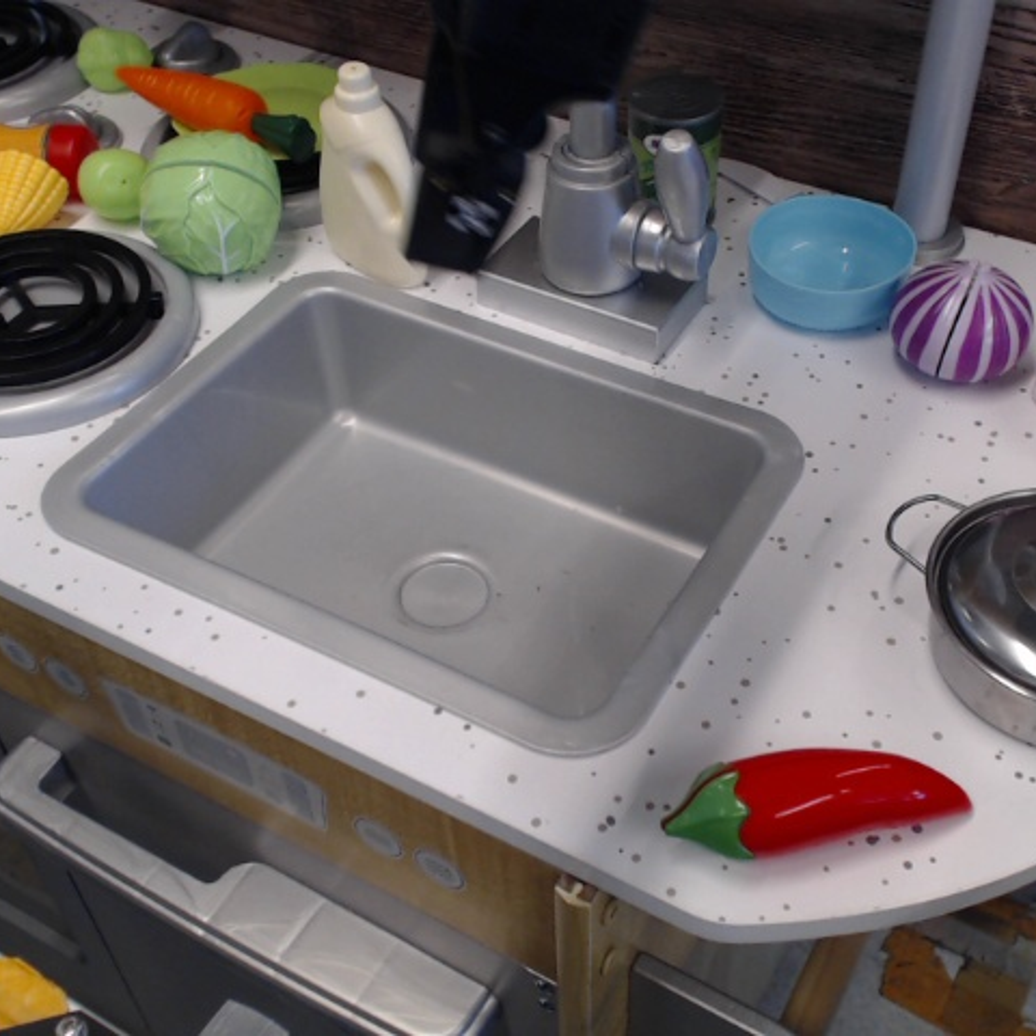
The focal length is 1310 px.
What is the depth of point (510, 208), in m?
0.376
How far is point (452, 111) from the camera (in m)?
0.431
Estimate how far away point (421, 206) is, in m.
0.376
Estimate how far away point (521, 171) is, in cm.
37.0
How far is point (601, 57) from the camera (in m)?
0.365
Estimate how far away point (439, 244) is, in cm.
40.0
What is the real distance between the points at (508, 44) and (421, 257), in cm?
7.0
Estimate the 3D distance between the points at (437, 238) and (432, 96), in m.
0.060
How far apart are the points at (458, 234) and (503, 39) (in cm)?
6.1
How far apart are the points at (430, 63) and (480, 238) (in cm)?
6.4
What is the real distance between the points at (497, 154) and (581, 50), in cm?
4.2
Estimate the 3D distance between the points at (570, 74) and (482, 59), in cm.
2.5
